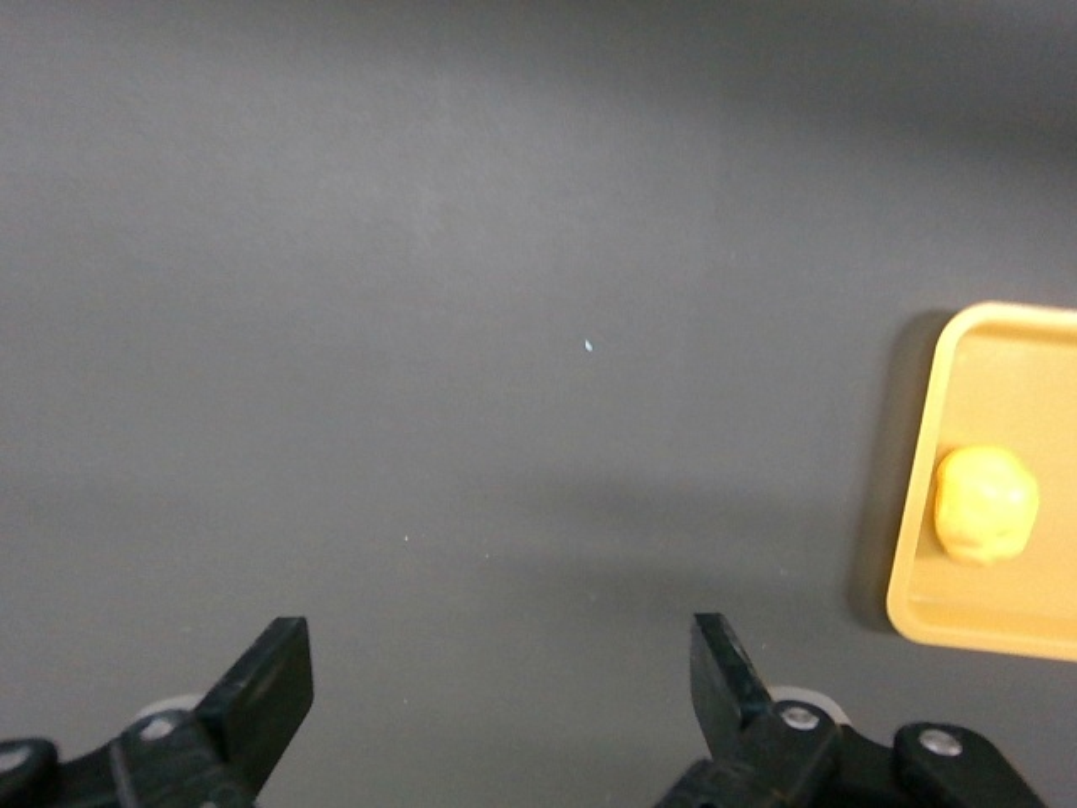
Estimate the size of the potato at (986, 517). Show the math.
Physical span ≈ 8.8 cm
Edges: (986, 445), (986, 564)
Span in the image = 564 - 445 = 119 px
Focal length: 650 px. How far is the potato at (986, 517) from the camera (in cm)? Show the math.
Distance = focal length · physical span / span in the image = 650 · 8.8 / 119 = 48.1 cm
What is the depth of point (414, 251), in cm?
49.8
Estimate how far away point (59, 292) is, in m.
0.510
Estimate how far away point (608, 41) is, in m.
0.473
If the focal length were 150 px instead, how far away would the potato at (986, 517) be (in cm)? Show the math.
Distance = focal length · physical span / span in the image = 150 · 8.8 / 119 = 11.1 cm
